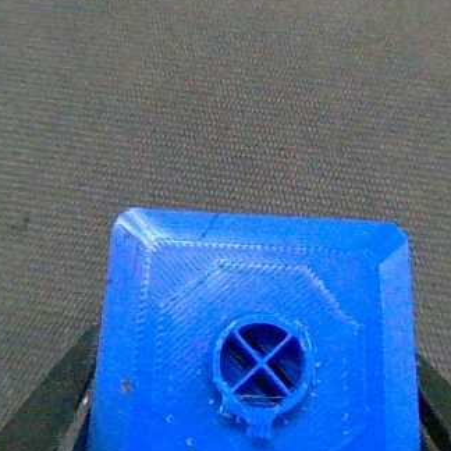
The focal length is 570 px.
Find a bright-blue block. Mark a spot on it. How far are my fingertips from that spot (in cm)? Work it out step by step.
Where the fingertips would meet: at (244, 332), depth ≈ 10.0 cm
Bright-blue block: at (255, 398), depth ≈ 6.9 cm
Forward = object depth - fingertip depth = 6.9 - 10.0 = -3.1 cm
Right of the fingertips ≈ -0.1 cm
Down from the fingertips ≈ 0.1 cm
Distance = √(forward² + right² + down²) = √((-3.1)² + (-0.1)² + 0.1²) = 3.1 cm
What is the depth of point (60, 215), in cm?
17.4
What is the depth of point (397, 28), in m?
0.21
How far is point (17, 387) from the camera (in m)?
0.15
